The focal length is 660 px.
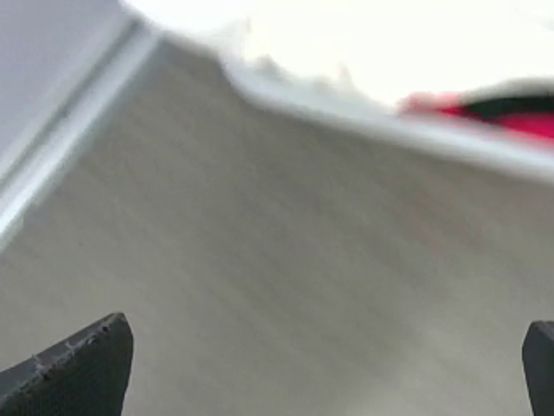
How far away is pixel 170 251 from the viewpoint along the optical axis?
415 millimetres

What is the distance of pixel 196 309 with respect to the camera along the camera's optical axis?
40.6cm

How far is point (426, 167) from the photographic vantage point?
41.3 cm

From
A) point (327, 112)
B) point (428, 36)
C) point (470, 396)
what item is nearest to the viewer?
point (428, 36)

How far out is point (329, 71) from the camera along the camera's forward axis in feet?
0.982

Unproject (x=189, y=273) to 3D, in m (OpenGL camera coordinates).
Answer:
(-0.053, -0.041, -0.411)

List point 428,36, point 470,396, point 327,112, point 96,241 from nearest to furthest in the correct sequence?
point 428,36
point 327,112
point 470,396
point 96,241

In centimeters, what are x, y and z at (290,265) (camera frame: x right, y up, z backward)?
(0.9, -3.5, -40.7)

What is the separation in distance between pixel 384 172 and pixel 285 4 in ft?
0.526

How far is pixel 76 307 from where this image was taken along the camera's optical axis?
41.3cm

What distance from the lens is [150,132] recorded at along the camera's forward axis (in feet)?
1.420

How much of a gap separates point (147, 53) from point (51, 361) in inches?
13.92

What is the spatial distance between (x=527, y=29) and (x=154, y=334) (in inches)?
10.59

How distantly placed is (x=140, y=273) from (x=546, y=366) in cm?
31.5

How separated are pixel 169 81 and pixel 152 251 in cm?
11.0

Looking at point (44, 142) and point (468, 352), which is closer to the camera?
point (468, 352)

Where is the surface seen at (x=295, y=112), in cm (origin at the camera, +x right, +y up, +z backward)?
(1.3, 6.1, -42.8)

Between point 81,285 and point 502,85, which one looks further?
point 81,285

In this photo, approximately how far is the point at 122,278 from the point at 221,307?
0.209 ft

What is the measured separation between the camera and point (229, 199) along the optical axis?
0.419 meters

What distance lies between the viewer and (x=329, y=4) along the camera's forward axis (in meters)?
0.279

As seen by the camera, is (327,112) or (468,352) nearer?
(327,112)

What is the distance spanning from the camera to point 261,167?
0.422m
